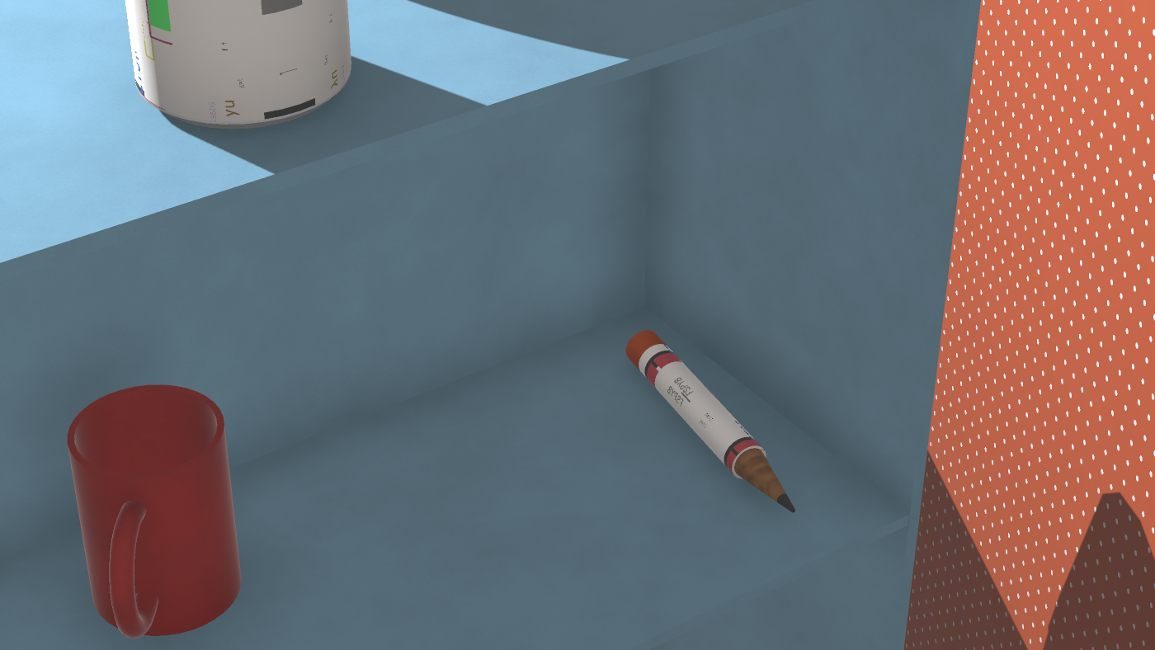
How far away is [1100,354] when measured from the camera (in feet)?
4.96

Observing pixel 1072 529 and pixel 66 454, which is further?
pixel 1072 529

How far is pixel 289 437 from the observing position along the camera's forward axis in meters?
1.05

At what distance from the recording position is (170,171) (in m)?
0.71

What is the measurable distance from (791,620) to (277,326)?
1.035ft

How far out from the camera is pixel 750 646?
1.17 metres

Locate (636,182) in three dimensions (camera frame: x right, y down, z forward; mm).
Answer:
(30, -72, 1103)

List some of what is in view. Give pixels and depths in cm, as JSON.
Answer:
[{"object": "mug", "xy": [156, 514], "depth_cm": 90.3}]

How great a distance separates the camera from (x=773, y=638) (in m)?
1.15

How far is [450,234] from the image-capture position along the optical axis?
1.05 metres

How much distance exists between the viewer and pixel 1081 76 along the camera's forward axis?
1.50m

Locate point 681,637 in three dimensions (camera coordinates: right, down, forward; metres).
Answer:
(0.059, 0.177, 1.236)

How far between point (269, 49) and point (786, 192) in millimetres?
358

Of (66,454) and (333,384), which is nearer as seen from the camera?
(66,454)

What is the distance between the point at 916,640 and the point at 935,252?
114.9 cm

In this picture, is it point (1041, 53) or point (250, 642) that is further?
point (1041, 53)

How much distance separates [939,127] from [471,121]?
24.5 centimetres

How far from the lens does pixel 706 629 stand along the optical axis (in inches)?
47.58
